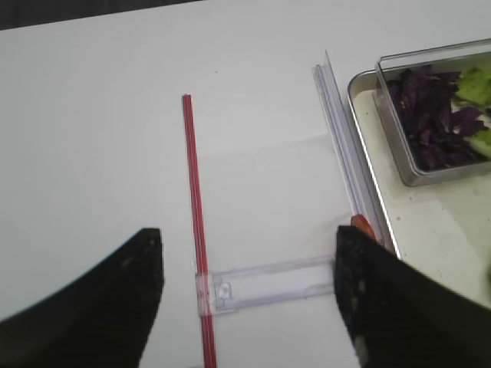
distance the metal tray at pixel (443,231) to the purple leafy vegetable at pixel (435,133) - 9.9 cm.
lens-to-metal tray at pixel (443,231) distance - 37.1 cm.
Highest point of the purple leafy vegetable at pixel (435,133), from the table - 3.2 cm.
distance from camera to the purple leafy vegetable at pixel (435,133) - 39.1 cm.
